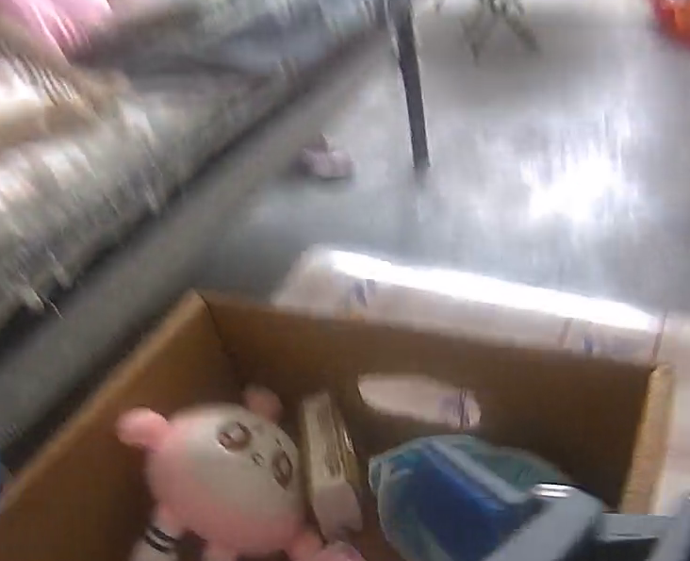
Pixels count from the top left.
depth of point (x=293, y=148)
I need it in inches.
44.7 inches.
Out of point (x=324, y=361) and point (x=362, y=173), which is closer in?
Point (x=324, y=361).
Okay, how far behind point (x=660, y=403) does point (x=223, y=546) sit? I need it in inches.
2.5 inches.
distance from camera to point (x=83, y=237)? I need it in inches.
25.7 inches.
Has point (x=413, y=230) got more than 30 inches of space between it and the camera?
Yes.
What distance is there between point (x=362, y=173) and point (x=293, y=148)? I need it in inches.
20.1 inches.
